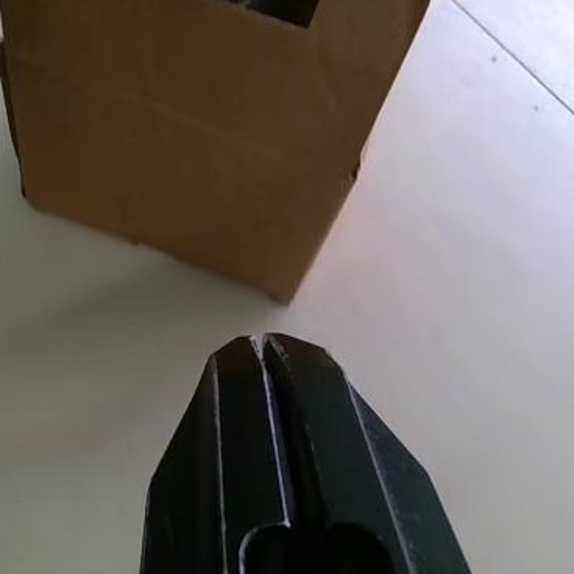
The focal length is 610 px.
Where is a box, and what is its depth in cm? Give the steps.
Pixel: (191, 125)
Edge pixels: (1, 1), (366, 139)
Size in pixels = sqrt((366 - 1)^2 + (139 - 1)^2) = 390 px
Physical size ≈ 9.6 cm
Distance = focal length * physical size / size in pixels = 610 * 9.6 / 390 = 15.0 cm
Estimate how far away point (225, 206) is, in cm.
18.2
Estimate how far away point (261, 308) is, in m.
0.203
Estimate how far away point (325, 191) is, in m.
0.166
